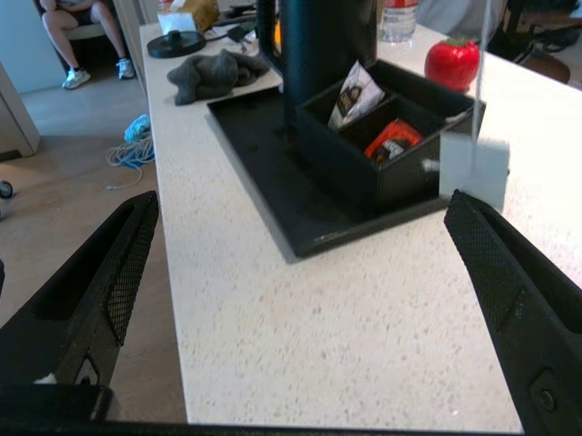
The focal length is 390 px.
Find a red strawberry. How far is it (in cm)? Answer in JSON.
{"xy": [451, 60], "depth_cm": 55.6}
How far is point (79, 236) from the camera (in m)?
1.710
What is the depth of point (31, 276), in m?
1.562
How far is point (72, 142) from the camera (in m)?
2.428
